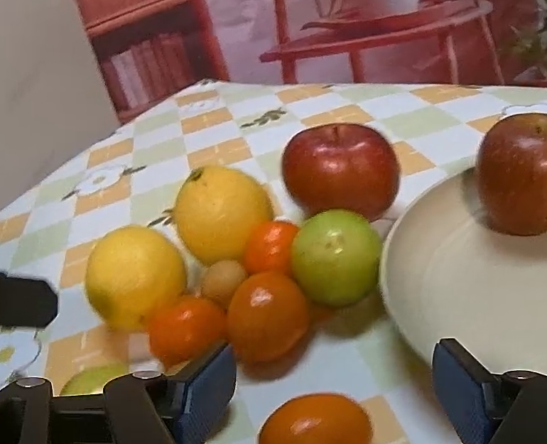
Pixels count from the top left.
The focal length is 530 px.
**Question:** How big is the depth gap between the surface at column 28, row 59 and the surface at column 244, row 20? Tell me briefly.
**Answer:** The gap is 9.6in.

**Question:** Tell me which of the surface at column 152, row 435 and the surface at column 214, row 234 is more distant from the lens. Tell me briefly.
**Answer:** The surface at column 214, row 234 is more distant.

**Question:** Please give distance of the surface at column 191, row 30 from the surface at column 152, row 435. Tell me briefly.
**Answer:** ~34.1in

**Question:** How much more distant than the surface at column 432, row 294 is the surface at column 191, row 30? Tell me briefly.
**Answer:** Roughly 24.3in farther from the camera.

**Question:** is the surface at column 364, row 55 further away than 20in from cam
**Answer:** yes

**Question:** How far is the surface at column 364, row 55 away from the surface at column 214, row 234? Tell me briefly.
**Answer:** 29.5in

